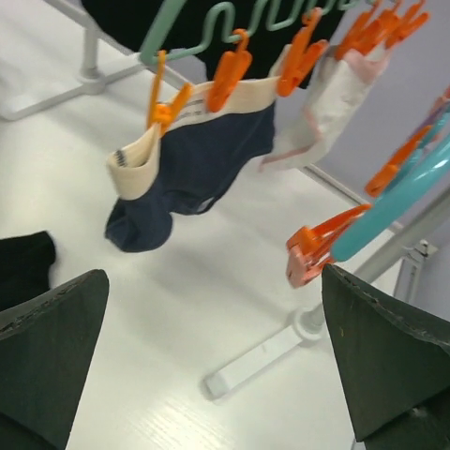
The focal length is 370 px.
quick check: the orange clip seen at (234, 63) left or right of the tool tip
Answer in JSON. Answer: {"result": "right"}
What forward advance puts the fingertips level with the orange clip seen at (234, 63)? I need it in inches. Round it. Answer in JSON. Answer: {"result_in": 9}
